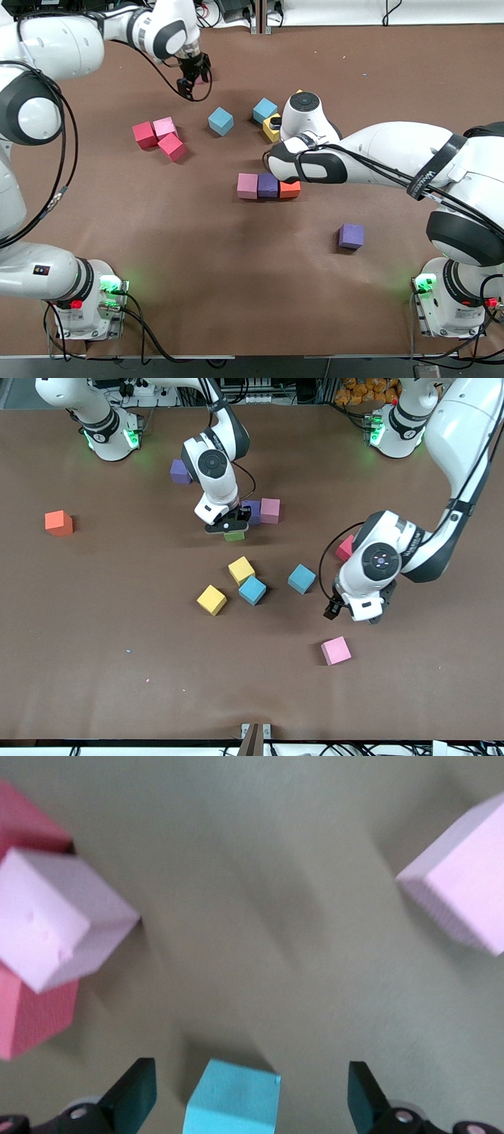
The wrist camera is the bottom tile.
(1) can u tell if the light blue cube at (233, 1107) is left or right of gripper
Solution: left
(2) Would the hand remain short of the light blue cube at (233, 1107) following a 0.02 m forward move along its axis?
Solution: Yes
